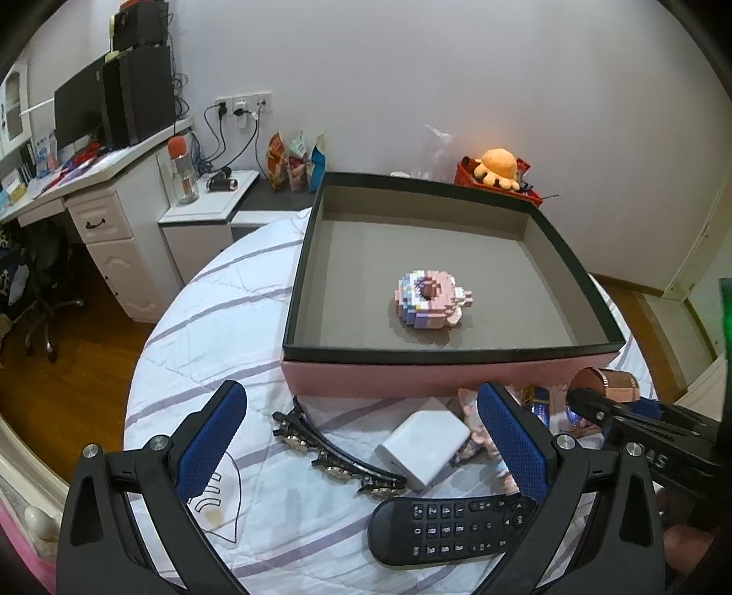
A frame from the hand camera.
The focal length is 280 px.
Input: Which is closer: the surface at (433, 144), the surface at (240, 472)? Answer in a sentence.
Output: Between the surface at (433, 144) and the surface at (240, 472), the one more in the foreground is the surface at (240, 472).
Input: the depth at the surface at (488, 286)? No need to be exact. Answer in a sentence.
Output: In camera coordinates, the surface at (488, 286) has a depth of 11 inches.
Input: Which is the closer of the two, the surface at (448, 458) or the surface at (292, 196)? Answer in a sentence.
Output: Of the surface at (448, 458) and the surface at (292, 196), the lower depth value goes to the surface at (448, 458).
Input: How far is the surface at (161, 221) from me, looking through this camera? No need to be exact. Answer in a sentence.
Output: The camera sees the surface at (161, 221) at a depth of 32 inches.
